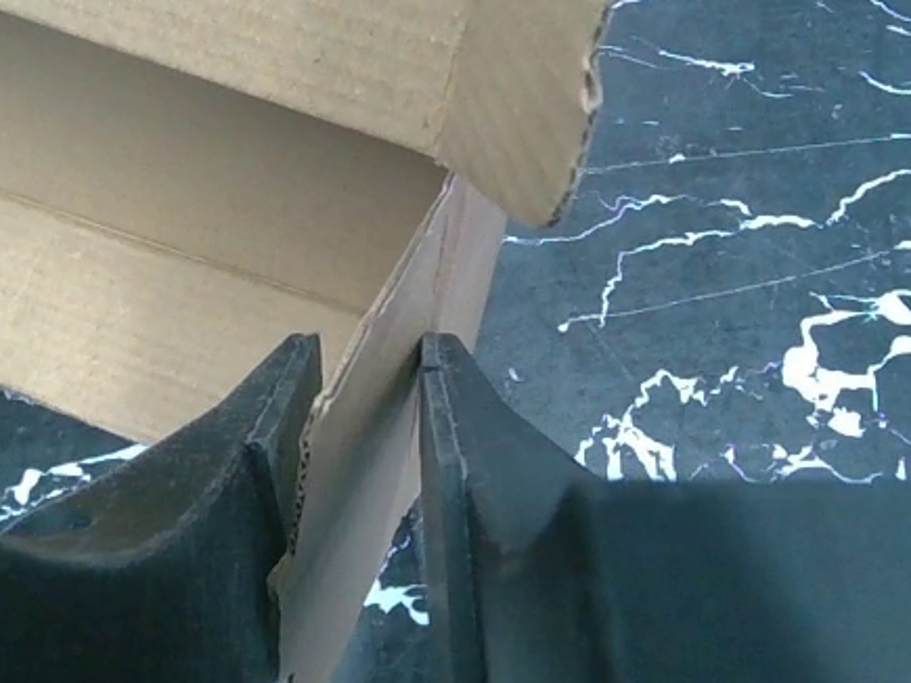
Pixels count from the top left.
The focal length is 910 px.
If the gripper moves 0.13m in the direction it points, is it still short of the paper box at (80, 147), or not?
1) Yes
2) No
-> 2
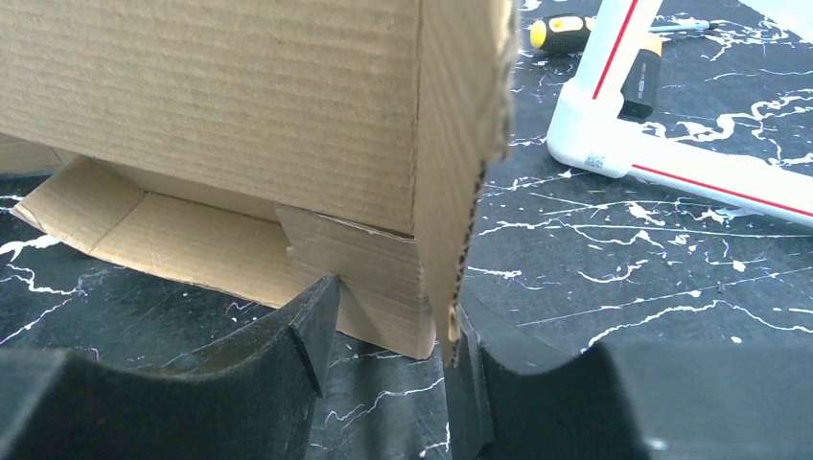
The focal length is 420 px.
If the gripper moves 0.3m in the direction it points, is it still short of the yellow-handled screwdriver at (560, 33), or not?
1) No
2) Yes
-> 1
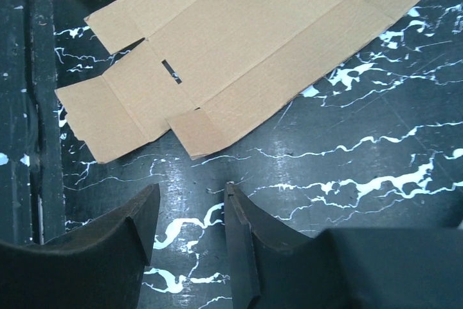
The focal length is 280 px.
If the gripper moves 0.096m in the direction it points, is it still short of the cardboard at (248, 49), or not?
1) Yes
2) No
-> 1
